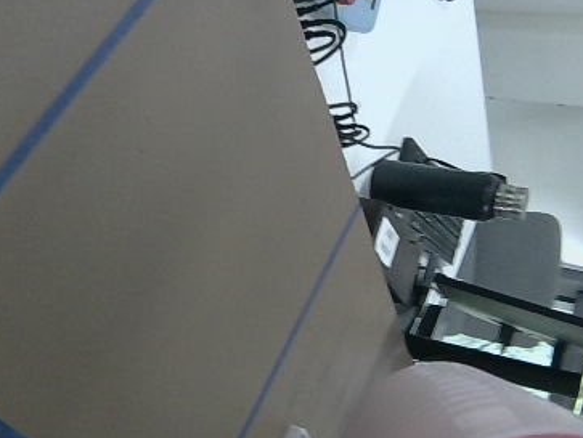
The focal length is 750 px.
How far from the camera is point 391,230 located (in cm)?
105.4

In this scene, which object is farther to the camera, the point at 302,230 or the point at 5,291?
the point at 302,230

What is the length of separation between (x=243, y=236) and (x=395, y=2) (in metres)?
0.594

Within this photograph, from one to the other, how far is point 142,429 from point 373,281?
434 millimetres

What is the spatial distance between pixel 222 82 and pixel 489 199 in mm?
592

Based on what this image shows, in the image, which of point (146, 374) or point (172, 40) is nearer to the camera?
point (172, 40)

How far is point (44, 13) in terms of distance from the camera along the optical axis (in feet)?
1.318

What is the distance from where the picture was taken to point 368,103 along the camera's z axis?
106.6cm

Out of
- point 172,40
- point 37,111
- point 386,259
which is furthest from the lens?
point 386,259

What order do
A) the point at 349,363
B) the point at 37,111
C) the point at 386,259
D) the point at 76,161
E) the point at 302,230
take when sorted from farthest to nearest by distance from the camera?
the point at 386,259
the point at 349,363
the point at 302,230
the point at 76,161
the point at 37,111

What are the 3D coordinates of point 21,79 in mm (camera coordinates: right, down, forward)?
(-144, -75, 398)

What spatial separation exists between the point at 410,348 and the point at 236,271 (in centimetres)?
71.2

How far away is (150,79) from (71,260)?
0.418 ft

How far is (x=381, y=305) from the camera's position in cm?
96.9

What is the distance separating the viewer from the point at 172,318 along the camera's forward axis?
0.564 m

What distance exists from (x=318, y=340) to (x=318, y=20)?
0.340 meters

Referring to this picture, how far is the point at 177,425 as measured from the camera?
597mm

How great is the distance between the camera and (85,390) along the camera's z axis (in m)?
0.492

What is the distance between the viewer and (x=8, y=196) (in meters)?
0.406

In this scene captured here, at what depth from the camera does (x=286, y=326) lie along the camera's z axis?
734 mm

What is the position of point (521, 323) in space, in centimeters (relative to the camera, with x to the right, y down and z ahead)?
(33.8, 15.3, 110.4)

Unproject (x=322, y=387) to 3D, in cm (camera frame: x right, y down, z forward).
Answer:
(3.4, 19.0, 84.9)

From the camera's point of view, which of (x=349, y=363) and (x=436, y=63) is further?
(x=436, y=63)
